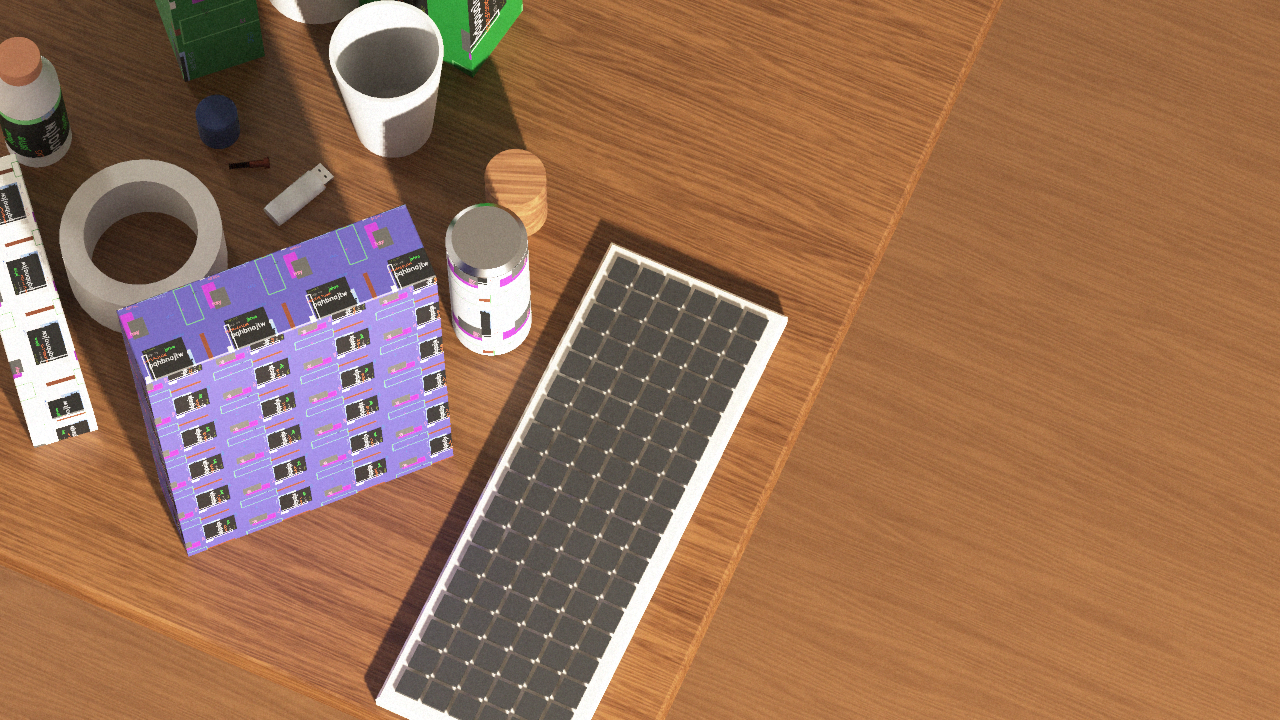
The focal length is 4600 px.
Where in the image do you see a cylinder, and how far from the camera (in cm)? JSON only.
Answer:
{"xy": [217, 121], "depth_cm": 311.1}

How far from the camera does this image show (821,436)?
3.985 m

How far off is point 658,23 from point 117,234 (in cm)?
39.9

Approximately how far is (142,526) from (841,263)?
0.500 metres

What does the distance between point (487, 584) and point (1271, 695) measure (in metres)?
1.109

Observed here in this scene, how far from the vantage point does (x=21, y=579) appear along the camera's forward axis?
154.77 inches

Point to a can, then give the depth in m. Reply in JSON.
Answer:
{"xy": [489, 279], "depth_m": 2.957}

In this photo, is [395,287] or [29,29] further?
[29,29]

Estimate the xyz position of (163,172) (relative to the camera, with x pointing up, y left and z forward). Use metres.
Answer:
(0.125, 0.318, 3.074)

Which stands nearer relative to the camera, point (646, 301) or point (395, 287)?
point (395, 287)

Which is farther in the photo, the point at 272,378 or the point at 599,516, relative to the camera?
the point at 599,516

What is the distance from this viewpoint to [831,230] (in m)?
3.111

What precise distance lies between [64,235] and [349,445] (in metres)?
0.258

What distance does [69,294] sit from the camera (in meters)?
3.091

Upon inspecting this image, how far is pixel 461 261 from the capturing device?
2.955 m

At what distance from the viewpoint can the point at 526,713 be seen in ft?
9.698

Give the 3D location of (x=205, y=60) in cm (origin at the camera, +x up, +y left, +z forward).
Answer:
(20.4, 29.6, 313.7)

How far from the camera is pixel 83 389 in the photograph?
3.023m

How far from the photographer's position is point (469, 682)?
2.964m
